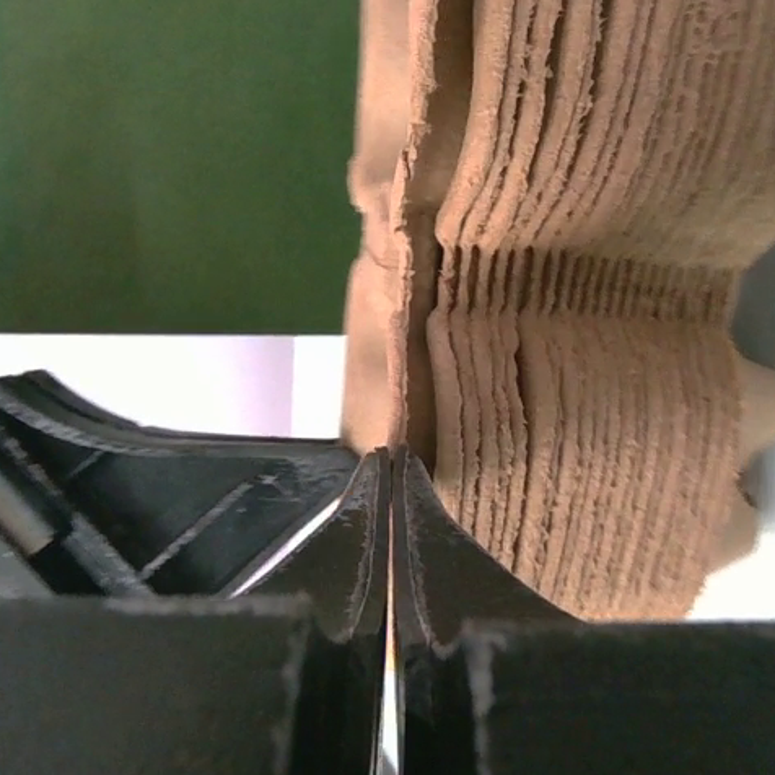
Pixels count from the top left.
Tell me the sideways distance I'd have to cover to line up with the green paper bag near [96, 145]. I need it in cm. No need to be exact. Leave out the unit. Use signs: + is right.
-12
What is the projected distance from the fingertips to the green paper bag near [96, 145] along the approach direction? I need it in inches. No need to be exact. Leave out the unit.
7
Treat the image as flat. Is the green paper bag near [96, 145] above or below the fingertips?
above
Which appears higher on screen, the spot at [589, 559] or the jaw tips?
the jaw tips
